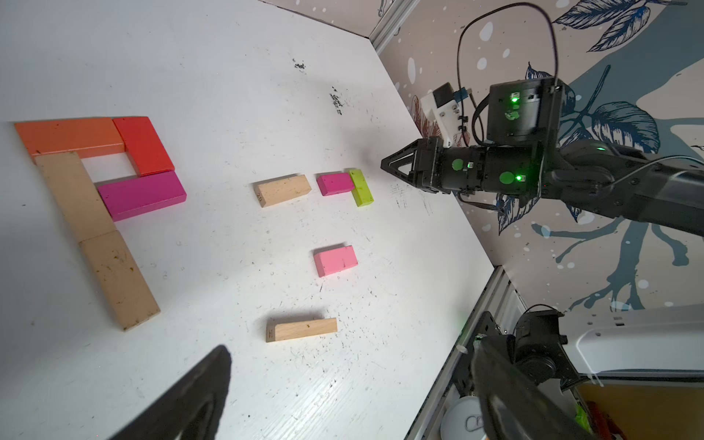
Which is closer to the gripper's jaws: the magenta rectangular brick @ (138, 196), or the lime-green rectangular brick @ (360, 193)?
the magenta rectangular brick
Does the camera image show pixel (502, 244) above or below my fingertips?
above
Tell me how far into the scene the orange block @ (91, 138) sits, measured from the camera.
223mm
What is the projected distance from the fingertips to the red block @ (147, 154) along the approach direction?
182mm
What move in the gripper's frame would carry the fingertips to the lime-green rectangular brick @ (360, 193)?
right 18mm, down 70mm and forward 328mm
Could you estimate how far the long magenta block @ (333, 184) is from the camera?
390mm
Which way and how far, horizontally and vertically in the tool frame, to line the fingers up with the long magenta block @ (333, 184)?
left 26mm and down 47mm
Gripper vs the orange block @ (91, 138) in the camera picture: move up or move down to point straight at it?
up
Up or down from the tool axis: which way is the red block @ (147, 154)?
up
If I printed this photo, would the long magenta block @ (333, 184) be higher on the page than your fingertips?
yes
